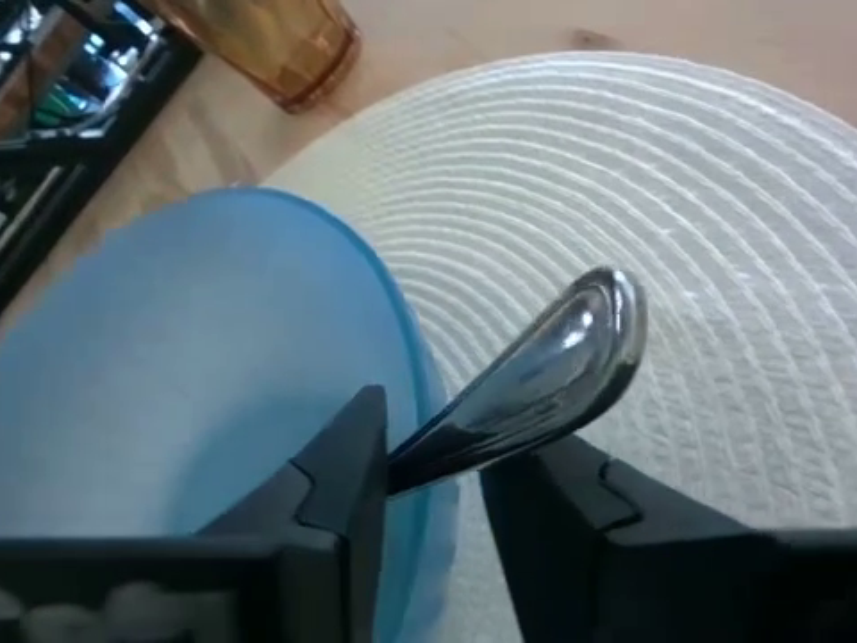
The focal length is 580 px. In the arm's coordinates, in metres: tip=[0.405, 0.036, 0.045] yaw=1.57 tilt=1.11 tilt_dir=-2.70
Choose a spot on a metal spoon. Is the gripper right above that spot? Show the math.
Metal spoon: pixel (556, 381)
Spot straight below the gripper: (574, 485)
Error right in the image ≈ 0.032 m (as if seen from straight overhead; perspective puts the point's pixel left of the landing spot)
Error up in the image ≈ -0.012 m (as if seen from straight overhead; perspective puts the point's pixel above the landing spot)
Image right, in the arm's axes = (cos(yaw), sin(yaw)) = (cos(1.57), sin(1.57)) = (0.001, 1.000)
Image up, in the arm's axes = (-sin(yaw), cos(yaw)) = (-1.000, 0.001)
Move = error right × image right + error up × image up = 0.032 × (0.001, 1.000) + (-0.012) × (-1.000, 0.001) = (0.012, 0.032) m
New position = tip + move = (0.405, 0.036) + (0.012, 0.032) = (0.417, 0.068) m
Length of the move = √(0.012² + 0.032²) = 0.034 m
Lined up (within 0.02 m)? 0.034 ≥ 0.02, so no
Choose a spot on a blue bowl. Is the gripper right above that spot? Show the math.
Blue bowl: pixel (199, 345)
Spot straight below the gripper: (574, 485)
Error right in the image ≈ -0.106 m
Error up in the image ≈ 0.059 m
Image right, in the arm's axes = (cos(yaw), sin(yaw)) = (cos(1.57), sin(1.57)) = (0.001, 1.000)
Image up, in the arm's axes = (-sin(yaw), cos(yaw)) = (-1.000, 0.001)
Move = error right × image right + error up × image up = -0.106 × (0.001, 1.000) + 0.059 × (-1.000, 0.001) = (-0.059, -0.106) m
New position = tip + move = (0.405, 0.036) + (-0.059, -0.106) = (0.346, -0.070) m
Length of the move = √((-0.059)² + (-0.106)²) = 0.121 m
Lined up (within 0.02 m)? 0.121 ≥ 0.02, so no
